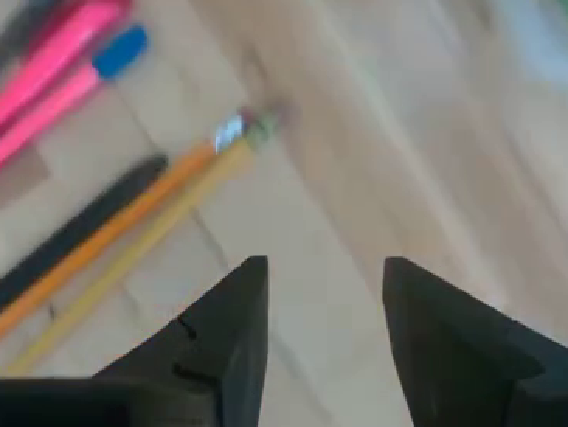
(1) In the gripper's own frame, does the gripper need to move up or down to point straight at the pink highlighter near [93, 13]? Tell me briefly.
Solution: You'd move up.
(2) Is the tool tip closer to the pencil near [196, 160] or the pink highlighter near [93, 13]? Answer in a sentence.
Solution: Between the pencil near [196, 160] and the pink highlighter near [93, 13], the end effector is closest to the pencil.
